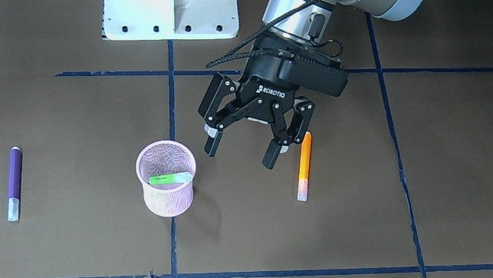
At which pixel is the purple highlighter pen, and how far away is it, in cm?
(15, 153), 90.2 cm
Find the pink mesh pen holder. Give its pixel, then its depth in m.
(165, 167), 0.896 m
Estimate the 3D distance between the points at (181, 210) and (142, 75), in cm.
28.6
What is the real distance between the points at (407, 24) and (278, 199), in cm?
48.5
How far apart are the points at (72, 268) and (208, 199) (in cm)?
24.8
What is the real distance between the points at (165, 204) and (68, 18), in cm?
45.4
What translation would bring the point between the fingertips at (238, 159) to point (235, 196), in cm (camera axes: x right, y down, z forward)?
0.4, 4.5, 17.7
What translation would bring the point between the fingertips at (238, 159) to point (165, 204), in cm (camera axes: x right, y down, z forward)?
-11.1, 5.9, 13.7
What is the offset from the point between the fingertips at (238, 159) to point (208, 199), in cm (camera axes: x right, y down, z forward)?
-4.1, 4.9, 17.6
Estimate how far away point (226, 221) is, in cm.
88.0
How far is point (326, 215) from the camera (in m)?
0.888
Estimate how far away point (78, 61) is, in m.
1.000
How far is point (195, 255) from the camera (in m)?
0.845
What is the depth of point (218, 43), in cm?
102.5
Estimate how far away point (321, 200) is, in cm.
90.3
